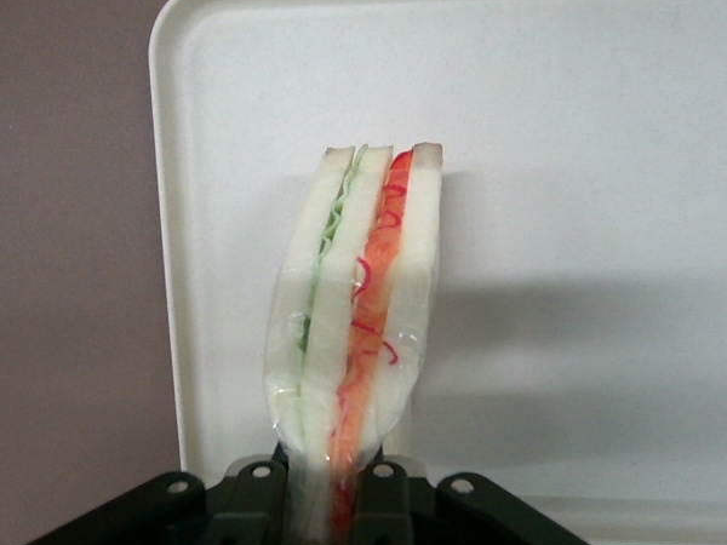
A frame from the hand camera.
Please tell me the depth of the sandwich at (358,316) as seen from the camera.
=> ~13.4 centimetres.
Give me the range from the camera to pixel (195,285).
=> ~23.8 centimetres.
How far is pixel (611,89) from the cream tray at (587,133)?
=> ~2.1 centimetres.
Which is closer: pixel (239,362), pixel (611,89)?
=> Pixel (611,89).
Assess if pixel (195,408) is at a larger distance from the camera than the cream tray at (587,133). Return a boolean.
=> True
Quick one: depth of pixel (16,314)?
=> ~25.1 centimetres.
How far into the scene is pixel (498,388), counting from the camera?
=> ~22.8 centimetres.
